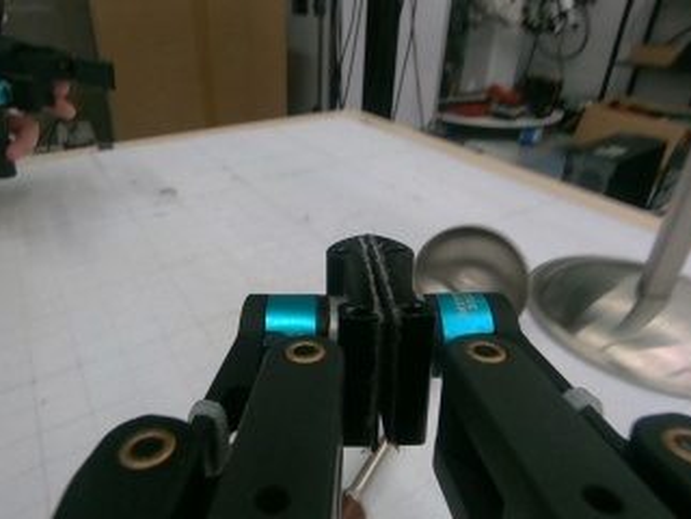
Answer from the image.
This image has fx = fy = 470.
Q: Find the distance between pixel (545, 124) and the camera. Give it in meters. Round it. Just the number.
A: 2.82
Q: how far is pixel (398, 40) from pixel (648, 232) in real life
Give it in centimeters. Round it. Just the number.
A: 123
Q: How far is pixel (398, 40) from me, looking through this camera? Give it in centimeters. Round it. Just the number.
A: 146
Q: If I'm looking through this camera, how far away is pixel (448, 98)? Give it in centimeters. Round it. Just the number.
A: 292
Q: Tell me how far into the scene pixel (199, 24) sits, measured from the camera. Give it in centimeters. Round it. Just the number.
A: 174
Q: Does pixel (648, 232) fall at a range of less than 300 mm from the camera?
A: nope
